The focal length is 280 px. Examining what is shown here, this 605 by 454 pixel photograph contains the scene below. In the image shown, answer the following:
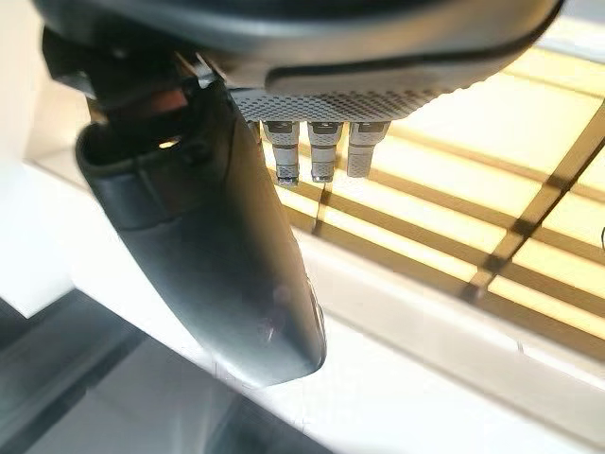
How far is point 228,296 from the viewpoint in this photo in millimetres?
69

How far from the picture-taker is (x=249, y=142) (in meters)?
0.063

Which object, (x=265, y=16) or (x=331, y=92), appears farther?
(x=331, y=92)

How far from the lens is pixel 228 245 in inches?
2.46

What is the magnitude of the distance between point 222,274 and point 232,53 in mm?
44

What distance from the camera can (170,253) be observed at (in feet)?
0.201

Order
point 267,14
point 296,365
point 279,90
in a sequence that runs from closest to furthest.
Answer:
point 267,14
point 279,90
point 296,365

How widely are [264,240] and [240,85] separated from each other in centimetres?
3.5

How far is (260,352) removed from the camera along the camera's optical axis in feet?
0.264

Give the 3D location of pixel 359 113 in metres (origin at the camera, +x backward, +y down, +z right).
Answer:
(-0.082, -0.035, 0.016)

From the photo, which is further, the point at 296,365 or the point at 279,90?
the point at 296,365

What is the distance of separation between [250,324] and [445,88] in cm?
7.1

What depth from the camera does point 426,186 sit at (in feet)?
3.037

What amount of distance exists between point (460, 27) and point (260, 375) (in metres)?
0.095

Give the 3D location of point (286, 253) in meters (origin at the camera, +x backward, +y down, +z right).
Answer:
(-0.075, 0.004, -0.004)

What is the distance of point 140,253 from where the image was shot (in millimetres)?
65

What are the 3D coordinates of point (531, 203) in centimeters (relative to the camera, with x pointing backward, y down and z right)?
(-83.8, -9.6, 67.3)

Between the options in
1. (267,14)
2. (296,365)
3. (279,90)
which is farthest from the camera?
(296,365)

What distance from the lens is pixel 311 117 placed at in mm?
85

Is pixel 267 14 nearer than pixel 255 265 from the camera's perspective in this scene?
Yes

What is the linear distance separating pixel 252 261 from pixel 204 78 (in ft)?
0.125

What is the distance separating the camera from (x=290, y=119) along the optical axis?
0.302ft

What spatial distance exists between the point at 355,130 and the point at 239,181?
0.260 ft
